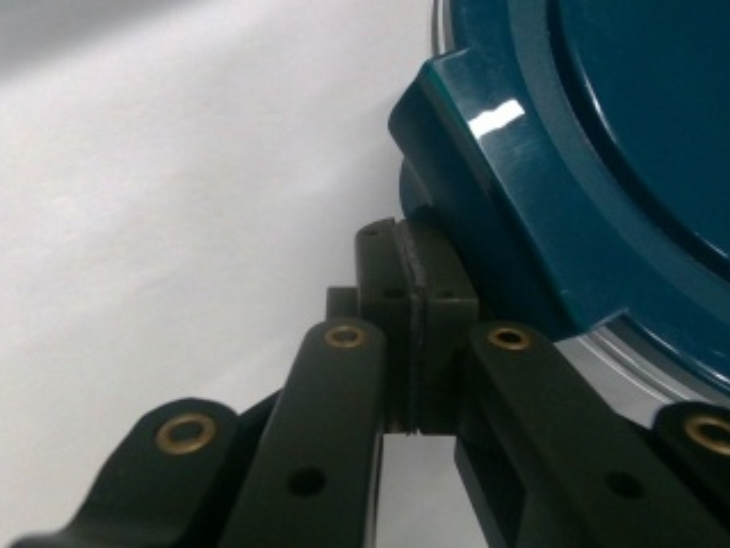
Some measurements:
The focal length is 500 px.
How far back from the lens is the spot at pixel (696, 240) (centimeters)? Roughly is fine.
9 centimeters.
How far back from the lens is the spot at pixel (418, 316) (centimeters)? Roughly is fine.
8 centimeters.
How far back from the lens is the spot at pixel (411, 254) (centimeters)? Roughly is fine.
10 centimeters.
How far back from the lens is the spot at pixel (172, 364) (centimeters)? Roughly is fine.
13 centimeters.
